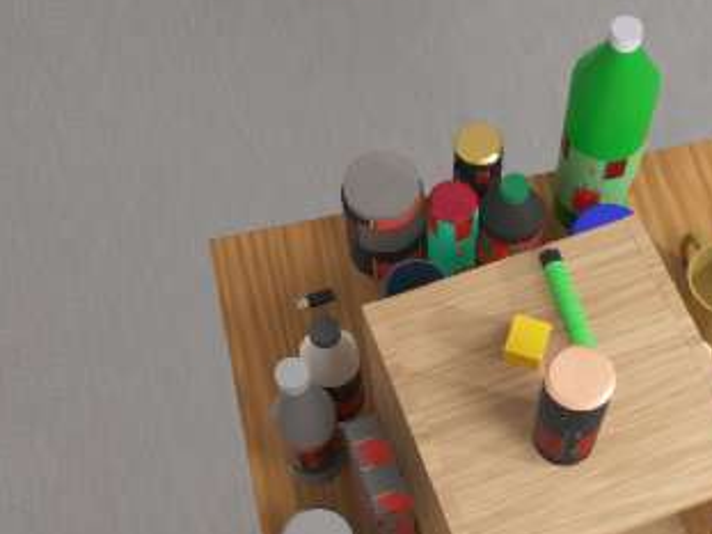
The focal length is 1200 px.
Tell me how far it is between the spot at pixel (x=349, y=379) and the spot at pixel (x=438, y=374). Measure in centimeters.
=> 18.4 cm
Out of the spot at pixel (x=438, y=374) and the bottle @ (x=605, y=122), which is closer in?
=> The spot at pixel (x=438, y=374)
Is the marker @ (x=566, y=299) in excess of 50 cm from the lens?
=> Yes
